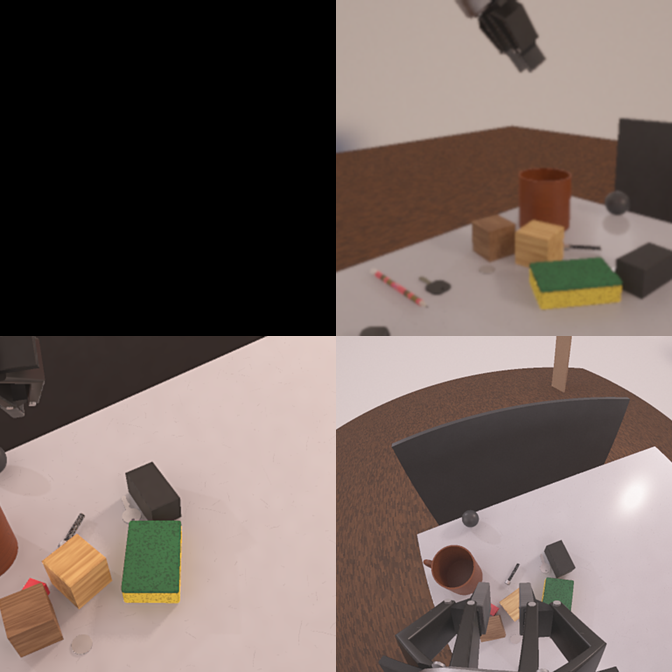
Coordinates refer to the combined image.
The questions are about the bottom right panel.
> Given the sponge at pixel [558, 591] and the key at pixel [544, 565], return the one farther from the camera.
key
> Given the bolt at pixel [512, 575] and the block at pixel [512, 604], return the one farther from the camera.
bolt
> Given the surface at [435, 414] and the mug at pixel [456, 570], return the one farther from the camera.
surface at [435, 414]
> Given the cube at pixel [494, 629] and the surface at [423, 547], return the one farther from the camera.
surface at [423, 547]
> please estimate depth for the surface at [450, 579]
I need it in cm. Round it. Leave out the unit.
38
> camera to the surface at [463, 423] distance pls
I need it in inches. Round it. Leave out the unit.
21
